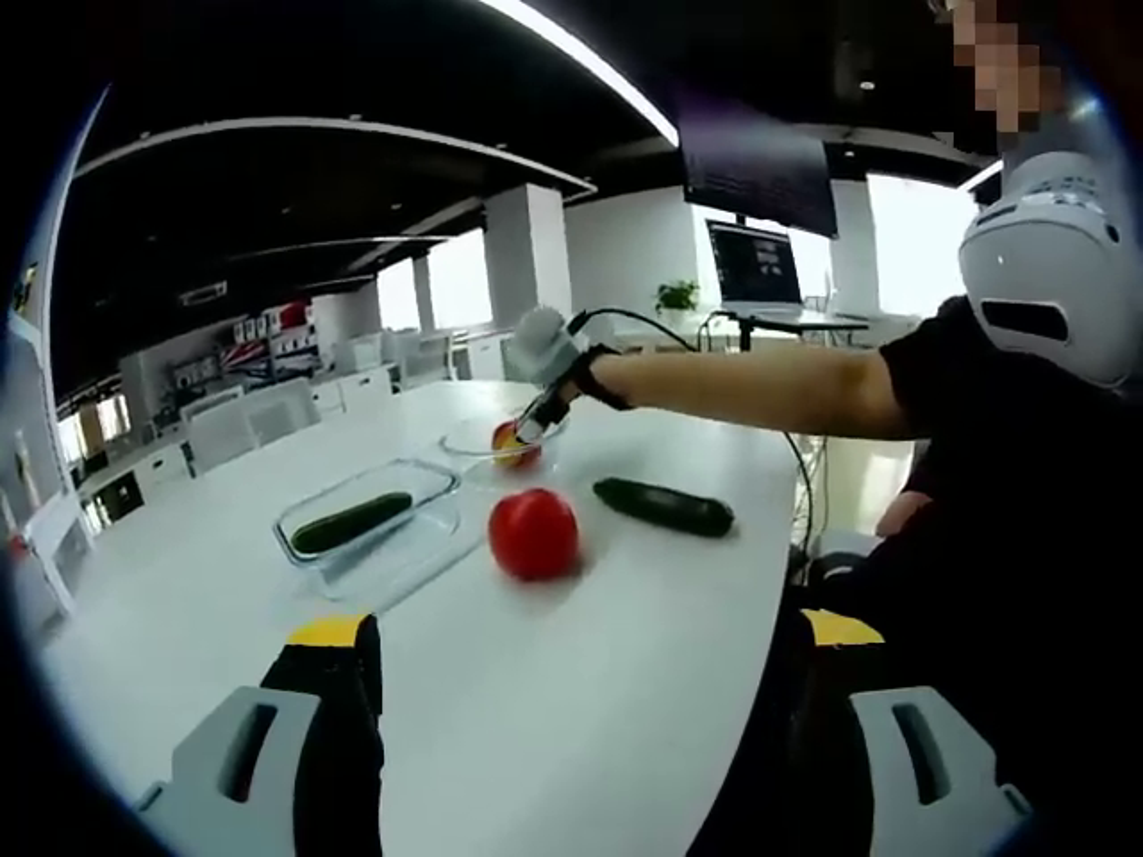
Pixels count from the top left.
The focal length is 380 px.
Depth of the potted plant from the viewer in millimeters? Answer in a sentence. The camera sees the potted plant at a depth of 2717 millimeters.
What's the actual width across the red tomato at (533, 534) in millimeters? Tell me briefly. The red tomato at (533, 534) is roughly 71 millimeters across.
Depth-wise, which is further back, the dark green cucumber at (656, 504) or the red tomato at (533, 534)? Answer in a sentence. Ranking the dark green cucumber at (656, 504) and the red tomato at (533, 534) by depth, the farther comes out as the dark green cucumber.
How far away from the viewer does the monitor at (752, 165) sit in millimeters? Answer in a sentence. As far as I can tell, the monitor at (752, 165) is 702 millimeters from the camera.
